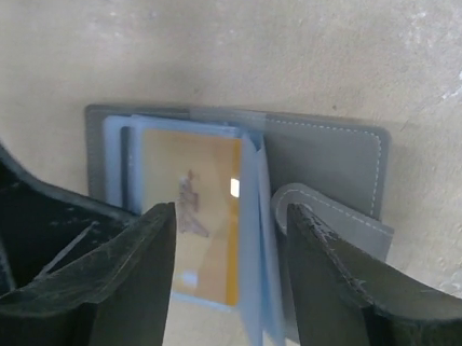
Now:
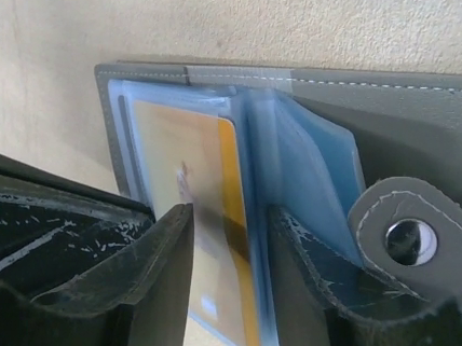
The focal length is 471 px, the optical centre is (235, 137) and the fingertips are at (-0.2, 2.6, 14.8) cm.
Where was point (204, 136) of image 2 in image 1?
[217, 152]
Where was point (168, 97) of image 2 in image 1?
[184, 126]
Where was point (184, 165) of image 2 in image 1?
[190, 172]
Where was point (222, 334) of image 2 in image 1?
[201, 298]
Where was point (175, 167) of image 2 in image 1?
[180, 174]
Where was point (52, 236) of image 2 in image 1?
[86, 233]
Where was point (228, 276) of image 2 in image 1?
[216, 249]
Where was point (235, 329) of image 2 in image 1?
[216, 289]
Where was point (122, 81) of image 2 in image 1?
[129, 115]
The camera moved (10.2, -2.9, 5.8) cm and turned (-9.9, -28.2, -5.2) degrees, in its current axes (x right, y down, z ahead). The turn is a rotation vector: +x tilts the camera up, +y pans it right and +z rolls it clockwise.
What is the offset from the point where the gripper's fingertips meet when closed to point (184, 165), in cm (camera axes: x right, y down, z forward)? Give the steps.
In image 1: (190, 172)
Lens distortion: small
Corrected for the turn = (190, 172) rotated by (9.9, 28.2, 5.2) degrees = (434, 95)
Parallax in x = 434 − 184 = 250 px
Pixels from centre = 434 − 235 = 199 px
Depth = (focal length × move right − pixels from centre × move ahead) / parallax = (471 × 10.2 − 199 × 5.8) / 250 = (4804.2 − 1154.2) / 250 = 3650 / 250 = 14.6 cm
Right of the camera = (x − centre x) × depth / focal length = (184 − 235) × 14.6 / 471 = -1.6 cm
Down from the camera = (y − centre y) × depth / focal length = (165 − 137) × 14.6 / 471 = 0.9 cm
Offset = (right, down, depth) − fingertips = (-1.6, 0.9, 14.6) − (-0.2, 2.6, 14.8) = (-1.4, -1.7, -0.2) cm
Would closing now pinch that exact spot? maybe
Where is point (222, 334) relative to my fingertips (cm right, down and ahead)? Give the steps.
In image 1: (201, 298)
Lens distortion: small
Corrected for the turn = (201, 298) rotated by (9.9, 28.2, 5.2) degrees = (430, 226)
Parallax in x = 430 − 222 = 208 px
Pixels from centre = 430 − 235 = 195 px
Depth = (focal length × move right − pixels from centre × move ahead) / parallax = (471 × 10.2 − 195 × 5.8) / 208 = (4804.2 − 1131) / 208 = 3673.2 / 208 = 17.7 cm
Right of the camera = (x − centre x) × depth / focal length = (222 − 235) × 17.7 / 471 = -0.5 cm
Down from the camera = (y − centre y) × depth / focal length = (334 − 137) × 17.7 / 471 = 7.4 cm
Offset = (right, down, depth) − fingertips = (-0.5, 7.4, 17.7) − (-0.2, 2.6, 14.8) = (-0.3, 4.8, 2.9) cm
Would closing now pinch that exact spot? no
